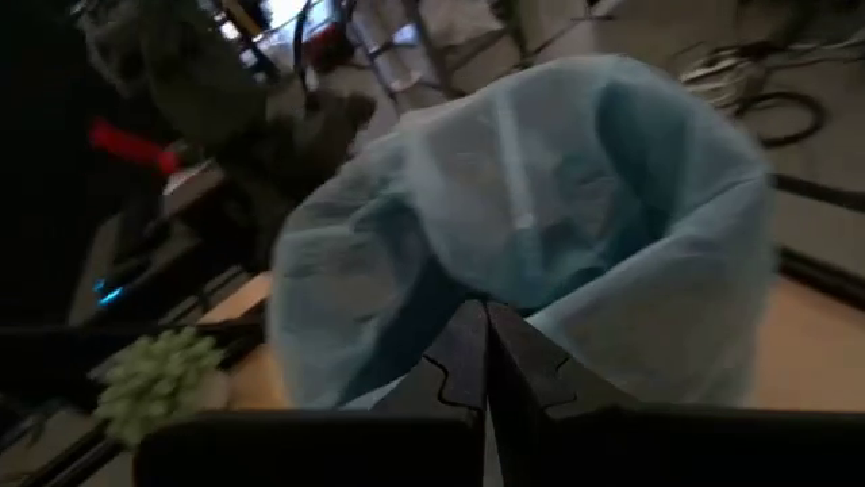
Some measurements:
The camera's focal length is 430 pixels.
With respect to the gripper tips, the lateral displacement of the bag near (542, 232) is 2.1 inches right.
Along where the gripper points, the separation between its tips and the bag near (542, 232) is 6.0 inches.
